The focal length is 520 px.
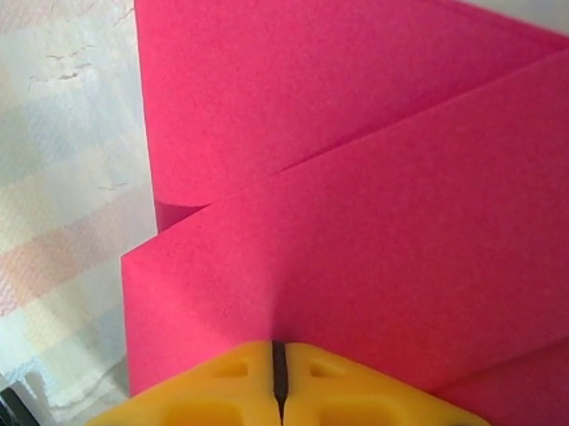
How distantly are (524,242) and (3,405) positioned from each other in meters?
0.556

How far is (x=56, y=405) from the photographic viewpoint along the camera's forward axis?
344mm

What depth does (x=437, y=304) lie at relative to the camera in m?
0.064

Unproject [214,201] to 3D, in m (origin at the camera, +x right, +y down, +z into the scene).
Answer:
(-0.012, -0.002, 0.089)

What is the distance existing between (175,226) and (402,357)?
1.86 inches

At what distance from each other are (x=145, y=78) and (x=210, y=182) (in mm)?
20

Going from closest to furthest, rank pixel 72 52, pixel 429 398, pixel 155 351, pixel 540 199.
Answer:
pixel 540 199
pixel 429 398
pixel 72 52
pixel 155 351

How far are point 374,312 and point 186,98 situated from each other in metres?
0.042

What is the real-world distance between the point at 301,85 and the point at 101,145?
0.067m

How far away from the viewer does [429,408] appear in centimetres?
6.9

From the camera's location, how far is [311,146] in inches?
2.63

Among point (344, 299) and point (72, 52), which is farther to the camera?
point (72, 52)

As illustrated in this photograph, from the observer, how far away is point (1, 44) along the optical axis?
130 mm

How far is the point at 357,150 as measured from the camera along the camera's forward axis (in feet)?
0.200

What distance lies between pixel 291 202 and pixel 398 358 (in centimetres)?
2.6

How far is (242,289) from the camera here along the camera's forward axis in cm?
9.3

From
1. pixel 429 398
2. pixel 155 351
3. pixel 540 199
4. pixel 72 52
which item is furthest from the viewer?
pixel 155 351

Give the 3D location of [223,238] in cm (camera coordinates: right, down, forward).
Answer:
(-1.0, 0.4, 8.9)

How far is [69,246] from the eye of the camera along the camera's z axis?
0.164 meters

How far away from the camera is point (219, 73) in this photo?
0.071m

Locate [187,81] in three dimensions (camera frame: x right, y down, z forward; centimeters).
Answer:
(-1.5, -2.0, 7.7)

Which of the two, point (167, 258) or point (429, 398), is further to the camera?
point (167, 258)

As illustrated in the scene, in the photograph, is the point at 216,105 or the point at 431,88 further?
the point at 216,105
